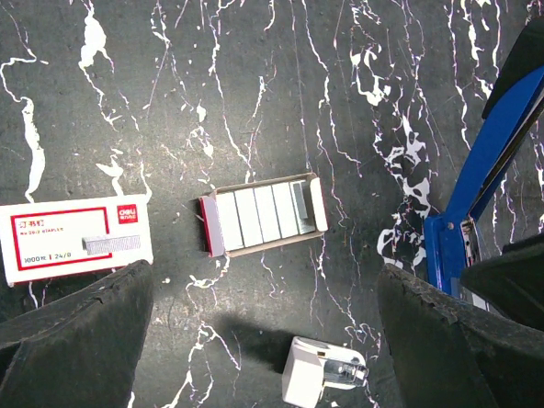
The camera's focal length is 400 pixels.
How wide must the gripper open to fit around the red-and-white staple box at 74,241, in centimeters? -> roughly 3.6 cm
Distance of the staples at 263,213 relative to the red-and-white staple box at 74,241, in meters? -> Just about 0.108 m.
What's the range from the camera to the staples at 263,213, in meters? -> About 0.251 m from the camera.
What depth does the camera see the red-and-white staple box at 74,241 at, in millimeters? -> 198 mm or so.
